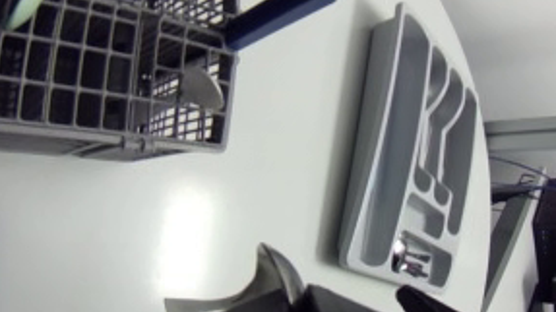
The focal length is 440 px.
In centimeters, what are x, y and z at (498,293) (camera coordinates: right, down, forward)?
(54.2, 33.3, 94.3)

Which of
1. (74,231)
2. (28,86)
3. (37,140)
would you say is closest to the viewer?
(28,86)

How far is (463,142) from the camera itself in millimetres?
718

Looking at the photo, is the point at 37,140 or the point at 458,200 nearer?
the point at 37,140

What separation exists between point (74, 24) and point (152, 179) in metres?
0.175

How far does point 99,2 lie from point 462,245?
2.506 feet

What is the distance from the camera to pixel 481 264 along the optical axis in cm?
85.2

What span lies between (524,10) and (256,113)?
714 millimetres

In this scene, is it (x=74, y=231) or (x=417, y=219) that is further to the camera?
(x=417, y=219)

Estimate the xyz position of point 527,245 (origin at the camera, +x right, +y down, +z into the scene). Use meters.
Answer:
(0.754, 0.261, 1.154)

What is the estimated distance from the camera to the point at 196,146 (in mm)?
245

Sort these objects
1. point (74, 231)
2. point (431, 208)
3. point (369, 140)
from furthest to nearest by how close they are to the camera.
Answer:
1. point (431, 208)
2. point (369, 140)
3. point (74, 231)

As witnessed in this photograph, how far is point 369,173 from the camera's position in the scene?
494 millimetres

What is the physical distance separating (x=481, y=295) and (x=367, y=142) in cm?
56.3

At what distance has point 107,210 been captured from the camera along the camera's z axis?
12.71 inches

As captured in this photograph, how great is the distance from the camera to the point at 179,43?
0.243m

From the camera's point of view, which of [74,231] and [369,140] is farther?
[369,140]

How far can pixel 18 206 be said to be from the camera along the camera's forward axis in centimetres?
27.4

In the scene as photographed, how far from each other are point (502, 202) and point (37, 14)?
167.5cm

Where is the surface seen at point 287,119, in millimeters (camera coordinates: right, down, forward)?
(10, -40, 469)

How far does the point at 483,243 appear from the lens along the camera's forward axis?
86.6 centimetres

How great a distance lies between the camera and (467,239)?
0.800 m

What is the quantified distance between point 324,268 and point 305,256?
38 millimetres
